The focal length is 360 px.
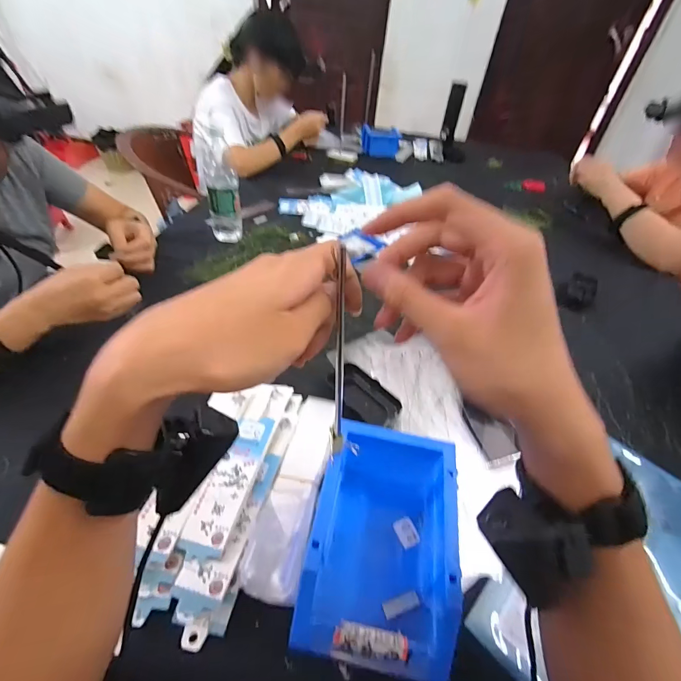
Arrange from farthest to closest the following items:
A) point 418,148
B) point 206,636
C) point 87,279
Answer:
point 418,148, point 87,279, point 206,636

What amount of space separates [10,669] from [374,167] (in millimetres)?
1614

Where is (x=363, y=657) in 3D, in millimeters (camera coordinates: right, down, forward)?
(18, 249, 281)

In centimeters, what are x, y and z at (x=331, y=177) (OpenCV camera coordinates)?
(-3.0, -52.1, 113.8)

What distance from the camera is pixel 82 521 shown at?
0.184 m

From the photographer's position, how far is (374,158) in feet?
4.933

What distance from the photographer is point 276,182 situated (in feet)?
3.875

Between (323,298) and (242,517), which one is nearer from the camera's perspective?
(323,298)

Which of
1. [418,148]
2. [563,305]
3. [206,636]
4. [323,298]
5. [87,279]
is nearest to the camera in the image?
[323,298]

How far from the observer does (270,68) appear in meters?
1.231

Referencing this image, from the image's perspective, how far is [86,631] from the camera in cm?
22.2

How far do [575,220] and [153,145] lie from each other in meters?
1.563

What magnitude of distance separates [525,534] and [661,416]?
21.58 inches

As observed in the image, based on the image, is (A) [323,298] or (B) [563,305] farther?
(B) [563,305]

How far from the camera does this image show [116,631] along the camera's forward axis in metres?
0.240

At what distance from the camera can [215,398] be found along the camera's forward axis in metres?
0.458

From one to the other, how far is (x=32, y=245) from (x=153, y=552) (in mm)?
670

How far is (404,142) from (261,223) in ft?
3.465

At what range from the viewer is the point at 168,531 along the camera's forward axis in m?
0.352

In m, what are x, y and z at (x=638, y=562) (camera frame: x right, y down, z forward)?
(0.164, 0.122, 0.196)

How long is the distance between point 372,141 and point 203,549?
1.575 m

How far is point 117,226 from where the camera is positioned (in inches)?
22.43

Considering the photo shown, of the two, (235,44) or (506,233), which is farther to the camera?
(235,44)
